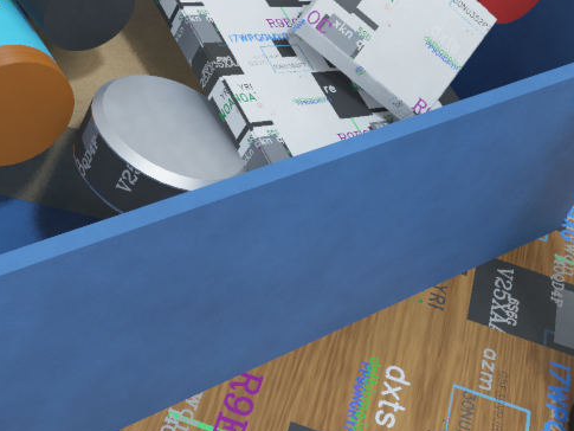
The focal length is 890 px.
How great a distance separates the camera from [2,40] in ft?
1.382

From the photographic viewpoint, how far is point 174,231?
34.9 cm

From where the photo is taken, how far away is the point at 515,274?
0.580m

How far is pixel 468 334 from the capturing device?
54.2 centimetres

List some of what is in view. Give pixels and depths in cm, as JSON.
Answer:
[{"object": "box", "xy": [394, 23], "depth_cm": 46.3}]

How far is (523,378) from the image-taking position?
1.738 ft

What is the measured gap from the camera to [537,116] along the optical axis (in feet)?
1.493
